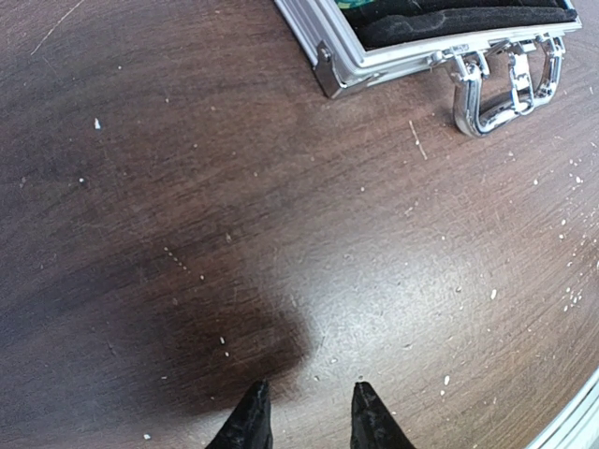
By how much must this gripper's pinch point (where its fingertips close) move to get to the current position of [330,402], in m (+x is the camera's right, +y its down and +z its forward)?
(0.009, 0.019, 0.028)

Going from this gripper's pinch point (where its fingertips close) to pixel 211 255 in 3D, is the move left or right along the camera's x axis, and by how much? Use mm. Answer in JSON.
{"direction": "left", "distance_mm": 35}

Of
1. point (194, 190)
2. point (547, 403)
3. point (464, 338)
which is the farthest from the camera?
point (547, 403)

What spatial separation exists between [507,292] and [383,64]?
13.3 cm

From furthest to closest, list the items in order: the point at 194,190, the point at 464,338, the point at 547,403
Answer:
the point at 547,403, the point at 464,338, the point at 194,190

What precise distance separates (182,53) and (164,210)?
6.2cm

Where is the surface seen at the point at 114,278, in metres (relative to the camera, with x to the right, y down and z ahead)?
(-0.070, 0.016, 0.099)

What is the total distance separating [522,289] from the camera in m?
0.15

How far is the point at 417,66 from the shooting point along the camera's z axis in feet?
0.36

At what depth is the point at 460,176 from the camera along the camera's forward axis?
0.441 feet

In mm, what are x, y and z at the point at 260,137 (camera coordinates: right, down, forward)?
(-17, -35, 111)

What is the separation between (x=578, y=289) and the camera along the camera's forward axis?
169 mm

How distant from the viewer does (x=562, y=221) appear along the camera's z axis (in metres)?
0.16

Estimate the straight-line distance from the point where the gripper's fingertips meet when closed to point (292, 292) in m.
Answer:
0.04

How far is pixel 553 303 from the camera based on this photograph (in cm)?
16.0

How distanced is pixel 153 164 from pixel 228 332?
67 millimetres

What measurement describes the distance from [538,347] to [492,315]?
6.2 centimetres

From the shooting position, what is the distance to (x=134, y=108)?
0.323ft

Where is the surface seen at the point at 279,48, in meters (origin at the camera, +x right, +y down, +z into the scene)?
(-0.011, -0.074, 0.111)

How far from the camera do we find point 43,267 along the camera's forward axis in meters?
0.09

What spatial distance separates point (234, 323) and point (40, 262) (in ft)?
0.26

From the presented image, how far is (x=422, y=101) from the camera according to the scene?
0.421 feet

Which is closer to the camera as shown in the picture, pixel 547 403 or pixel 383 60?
pixel 383 60

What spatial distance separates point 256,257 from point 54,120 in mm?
98

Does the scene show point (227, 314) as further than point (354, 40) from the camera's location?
Yes

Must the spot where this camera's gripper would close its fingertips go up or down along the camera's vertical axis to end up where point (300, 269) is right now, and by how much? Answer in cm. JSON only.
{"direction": "up", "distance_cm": 4.0}

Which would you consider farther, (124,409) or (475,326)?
(475,326)
